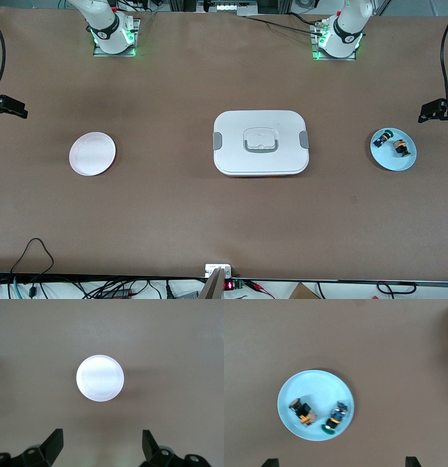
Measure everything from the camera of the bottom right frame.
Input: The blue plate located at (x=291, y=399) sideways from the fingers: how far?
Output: Left 15.4 centimetres.
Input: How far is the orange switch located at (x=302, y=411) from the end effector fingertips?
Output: 36.6 centimetres.
